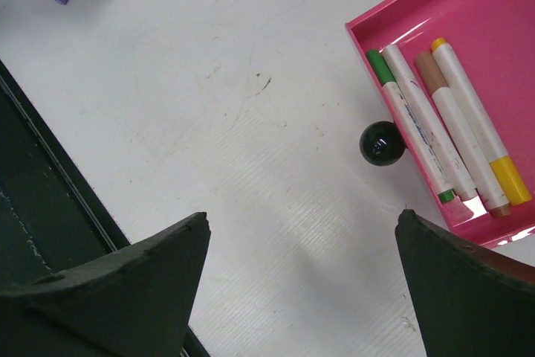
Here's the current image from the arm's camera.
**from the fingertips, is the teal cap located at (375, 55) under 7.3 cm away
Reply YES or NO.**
NO

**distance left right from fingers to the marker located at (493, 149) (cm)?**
Right: 12 cm

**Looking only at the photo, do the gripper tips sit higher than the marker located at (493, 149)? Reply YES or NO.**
NO

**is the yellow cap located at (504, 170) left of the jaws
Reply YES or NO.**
NO

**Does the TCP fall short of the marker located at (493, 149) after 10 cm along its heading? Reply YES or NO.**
NO

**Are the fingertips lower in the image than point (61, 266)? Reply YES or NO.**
NO

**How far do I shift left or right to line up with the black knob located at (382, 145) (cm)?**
Right: 5 cm

